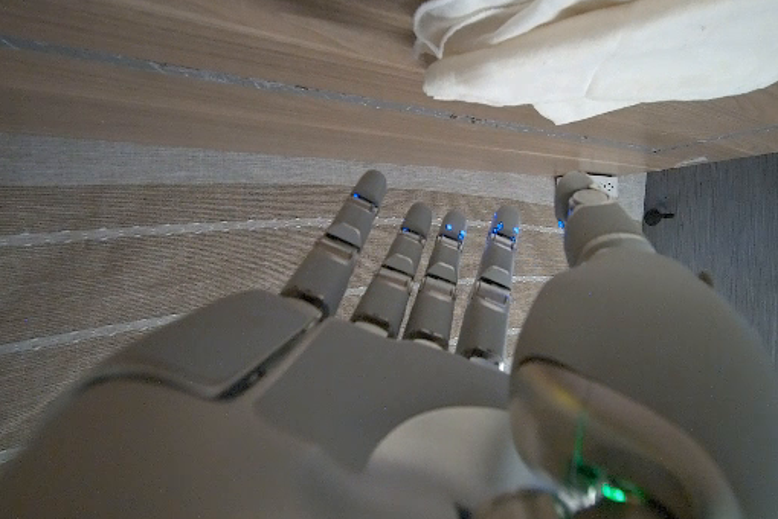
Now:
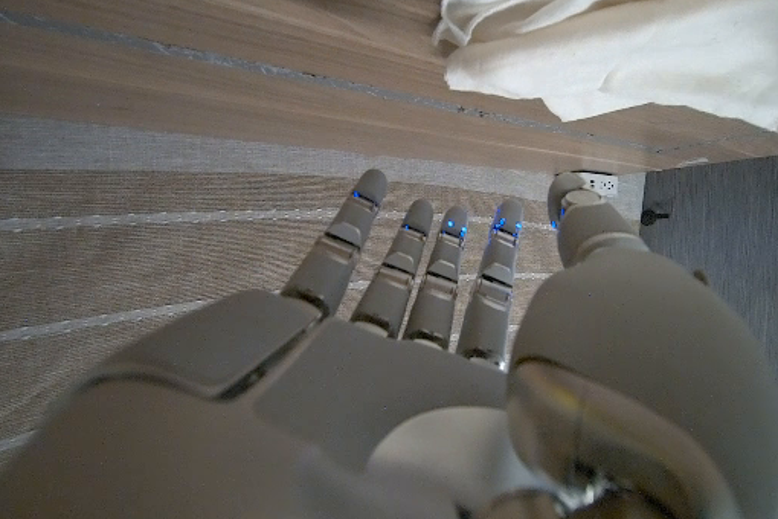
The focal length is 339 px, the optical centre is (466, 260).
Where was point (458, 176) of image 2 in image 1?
[456, 181]
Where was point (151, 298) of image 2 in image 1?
[156, 308]
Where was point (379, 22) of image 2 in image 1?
[363, 36]
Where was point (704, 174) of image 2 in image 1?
[708, 173]
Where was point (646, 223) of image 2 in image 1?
[650, 223]
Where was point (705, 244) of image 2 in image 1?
[711, 244]
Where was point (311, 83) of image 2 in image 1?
[305, 95]
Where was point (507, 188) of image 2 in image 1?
[505, 191]
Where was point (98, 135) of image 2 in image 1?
[104, 150]
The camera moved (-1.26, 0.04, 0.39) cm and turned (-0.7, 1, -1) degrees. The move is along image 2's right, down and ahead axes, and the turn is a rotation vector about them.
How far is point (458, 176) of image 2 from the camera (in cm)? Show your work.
Same point in image 1: (456, 181)
Lens distortion: small
Without the rotation = (456, 181) rotated by (0.7, -1, 1) degrees = (451, 176)
Disparity in x = 451 - 458 = -7 px, too small to triangulate
Estimated depth ~ 67.4 cm
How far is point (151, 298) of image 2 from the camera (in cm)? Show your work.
Same point in image 1: (156, 308)
Lens distortion: small
Without the rotation = (156, 308) rotated by (0.7, -1, 1) degrees = (145, 299)
Disparity in x = 145 - 151 = -6 px, too small to triangulate
Estimated depth ~ 43.9 cm
